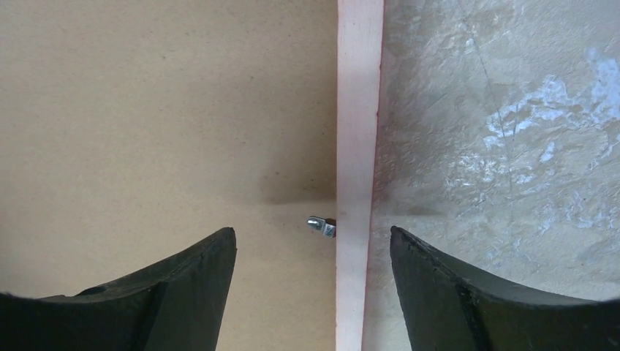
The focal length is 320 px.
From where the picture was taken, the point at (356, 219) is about 16 centimeters away.
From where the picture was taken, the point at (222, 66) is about 15 centimeters away.
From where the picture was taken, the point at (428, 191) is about 15 centimeters away.
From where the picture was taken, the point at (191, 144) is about 17 centimeters away.
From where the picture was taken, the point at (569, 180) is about 14 centimeters away.
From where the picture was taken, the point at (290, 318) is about 21 centimeters away.
